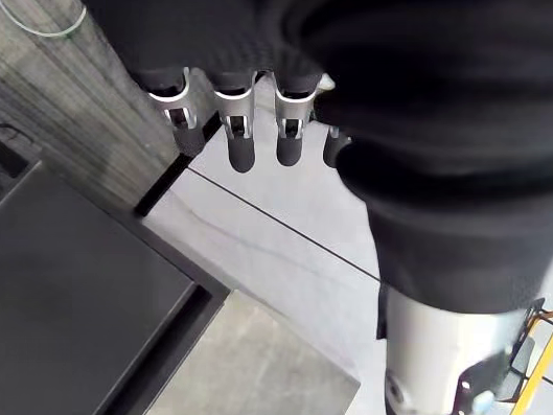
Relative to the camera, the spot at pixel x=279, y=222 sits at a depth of 34.1 inches.
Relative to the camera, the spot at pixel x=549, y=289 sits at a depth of 26.9 inches.
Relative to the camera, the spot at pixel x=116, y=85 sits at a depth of 29.7 inches.
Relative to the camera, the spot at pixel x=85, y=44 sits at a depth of 26.0 inches.
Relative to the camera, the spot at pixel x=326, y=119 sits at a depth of 2.6 inches.
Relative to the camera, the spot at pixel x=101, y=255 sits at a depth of 15.2 inches.
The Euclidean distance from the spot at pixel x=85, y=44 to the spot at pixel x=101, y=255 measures 20.4 inches.
